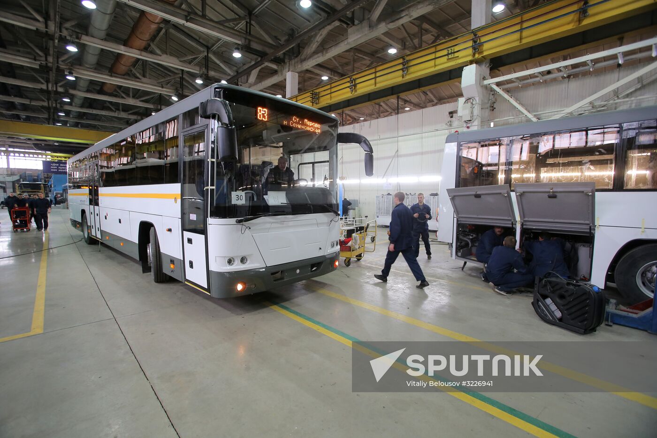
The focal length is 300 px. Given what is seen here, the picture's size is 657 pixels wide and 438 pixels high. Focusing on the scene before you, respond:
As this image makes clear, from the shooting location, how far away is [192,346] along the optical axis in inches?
140

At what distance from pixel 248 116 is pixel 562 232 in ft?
18.9

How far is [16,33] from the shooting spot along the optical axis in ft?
37.2

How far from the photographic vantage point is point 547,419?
2416 millimetres

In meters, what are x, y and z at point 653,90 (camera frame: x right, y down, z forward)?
(10.14, -4.00, 9.20)

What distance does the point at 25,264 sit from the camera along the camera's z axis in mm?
7488

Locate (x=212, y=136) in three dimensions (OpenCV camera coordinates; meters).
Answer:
(-1.50, -1.07, 3.82)

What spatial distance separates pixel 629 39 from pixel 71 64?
21.5 m

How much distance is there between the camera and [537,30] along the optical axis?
25.7 feet

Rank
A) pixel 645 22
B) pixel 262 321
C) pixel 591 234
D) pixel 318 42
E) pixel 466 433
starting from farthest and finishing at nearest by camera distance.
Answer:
pixel 318 42
pixel 645 22
pixel 591 234
pixel 262 321
pixel 466 433

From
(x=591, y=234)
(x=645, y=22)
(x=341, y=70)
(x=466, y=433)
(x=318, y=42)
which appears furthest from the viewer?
(x=341, y=70)

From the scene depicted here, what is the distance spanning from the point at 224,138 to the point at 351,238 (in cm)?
483

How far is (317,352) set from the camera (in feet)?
11.2

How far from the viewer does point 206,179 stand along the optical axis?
3.85 metres

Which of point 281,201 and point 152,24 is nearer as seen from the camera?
point 281,201

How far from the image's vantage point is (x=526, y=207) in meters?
5.57

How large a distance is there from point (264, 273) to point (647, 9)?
9817 mm

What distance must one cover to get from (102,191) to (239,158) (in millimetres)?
6630

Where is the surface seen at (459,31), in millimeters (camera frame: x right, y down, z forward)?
(5760, -8252, 13023)

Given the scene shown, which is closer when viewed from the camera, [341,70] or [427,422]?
[427,422]

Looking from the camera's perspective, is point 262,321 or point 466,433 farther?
point 262,321

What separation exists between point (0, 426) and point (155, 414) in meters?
1.14

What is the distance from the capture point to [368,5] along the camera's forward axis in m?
10.9
